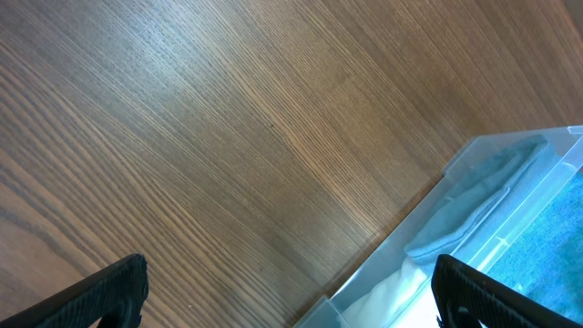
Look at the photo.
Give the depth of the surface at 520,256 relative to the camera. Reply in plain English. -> I'd say 29.3 centimeters.
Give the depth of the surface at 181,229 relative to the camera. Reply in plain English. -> I'd say 29.8 centimeters.
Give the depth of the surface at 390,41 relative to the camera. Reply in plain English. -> I'd say 32.6 centimeters.
